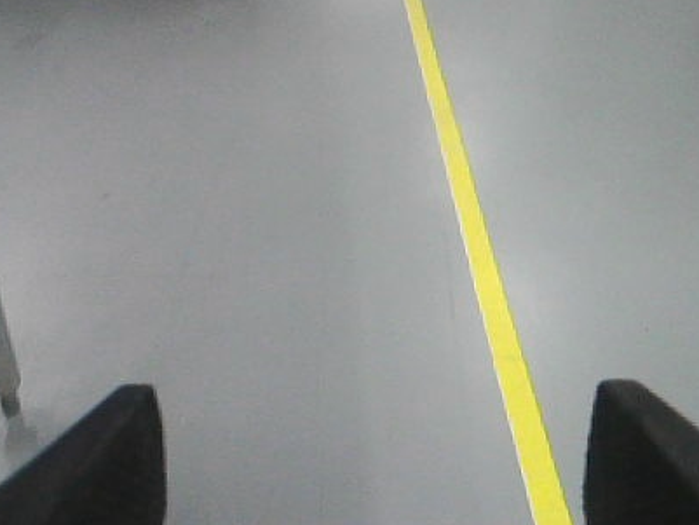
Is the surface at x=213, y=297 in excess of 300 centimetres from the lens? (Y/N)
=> N
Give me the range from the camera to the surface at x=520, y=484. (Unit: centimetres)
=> 120.8 centimetres
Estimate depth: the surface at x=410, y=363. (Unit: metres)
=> 1.380 metres
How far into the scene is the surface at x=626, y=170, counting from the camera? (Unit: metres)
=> 1.922 metres
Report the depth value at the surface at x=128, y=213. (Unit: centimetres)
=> 168.6 centimetres
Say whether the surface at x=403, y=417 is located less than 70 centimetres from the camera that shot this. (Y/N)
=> N
